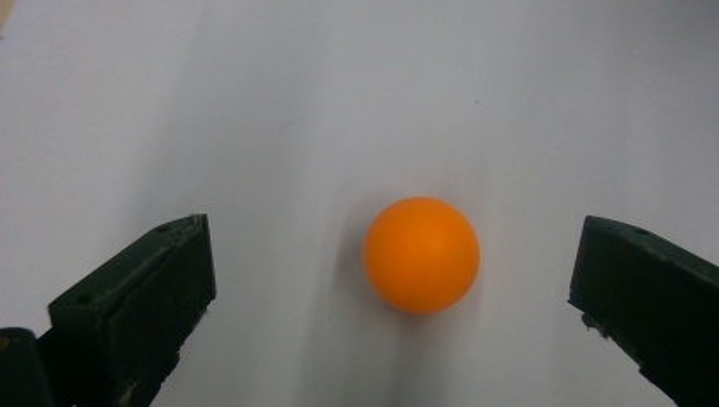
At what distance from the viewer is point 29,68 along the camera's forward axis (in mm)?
184

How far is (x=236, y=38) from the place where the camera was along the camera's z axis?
0.598 feet

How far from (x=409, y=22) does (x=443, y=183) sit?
3.26 inches

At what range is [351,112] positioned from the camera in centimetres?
16.9

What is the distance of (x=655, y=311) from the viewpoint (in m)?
0.07

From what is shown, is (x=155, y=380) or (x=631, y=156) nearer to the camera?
(x=155, y=380)

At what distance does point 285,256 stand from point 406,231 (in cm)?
6.1

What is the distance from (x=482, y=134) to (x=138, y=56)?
17.2 centimetres

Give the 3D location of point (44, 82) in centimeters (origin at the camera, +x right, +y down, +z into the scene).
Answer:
(-15.6, -6.0, 18.2)

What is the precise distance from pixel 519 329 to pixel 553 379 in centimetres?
2.1

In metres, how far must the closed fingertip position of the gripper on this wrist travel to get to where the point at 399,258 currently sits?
0.01

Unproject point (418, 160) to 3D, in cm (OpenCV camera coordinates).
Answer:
(2.6, -1.9, 16.2)

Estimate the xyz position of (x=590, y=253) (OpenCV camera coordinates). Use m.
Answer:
(0.051, 0.011, 0.081)

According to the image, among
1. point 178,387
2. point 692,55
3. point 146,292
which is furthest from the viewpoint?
point 692,55

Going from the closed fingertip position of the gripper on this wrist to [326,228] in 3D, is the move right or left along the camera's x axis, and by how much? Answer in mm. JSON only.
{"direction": "left", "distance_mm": 24}

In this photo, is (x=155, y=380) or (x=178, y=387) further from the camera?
(x=178, y=387)

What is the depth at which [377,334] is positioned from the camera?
0.479 ft

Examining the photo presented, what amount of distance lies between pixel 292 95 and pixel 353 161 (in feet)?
0.14

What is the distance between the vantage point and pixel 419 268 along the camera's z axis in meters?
0.12

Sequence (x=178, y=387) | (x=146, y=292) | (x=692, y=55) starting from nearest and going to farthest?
(x=146, y=292), (x=178, y=387), (x=692, y=55)

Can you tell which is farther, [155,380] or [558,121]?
[558,121]

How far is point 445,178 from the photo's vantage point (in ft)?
0.52

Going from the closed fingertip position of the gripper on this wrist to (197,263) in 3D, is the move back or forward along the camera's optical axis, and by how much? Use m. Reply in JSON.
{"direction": "back", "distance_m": 0.035}

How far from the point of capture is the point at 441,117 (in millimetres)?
166

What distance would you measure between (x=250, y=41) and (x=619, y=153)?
178 mm

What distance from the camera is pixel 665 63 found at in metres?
0.17

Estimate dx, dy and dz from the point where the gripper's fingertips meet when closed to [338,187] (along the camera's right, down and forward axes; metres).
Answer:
(-0.019, -0.015, 0.048)
